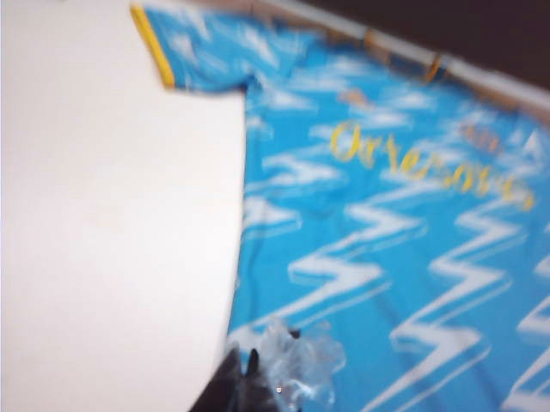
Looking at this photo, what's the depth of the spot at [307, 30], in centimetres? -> 60.9 centimetres
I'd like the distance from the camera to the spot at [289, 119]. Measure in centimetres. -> 43.5 centimetres
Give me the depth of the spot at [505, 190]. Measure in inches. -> 19.4 inches
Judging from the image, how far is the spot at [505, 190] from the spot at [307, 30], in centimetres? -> 37.0 centimetres
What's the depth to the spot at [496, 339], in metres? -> 0.326 metres
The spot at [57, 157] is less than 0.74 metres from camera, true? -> Yep
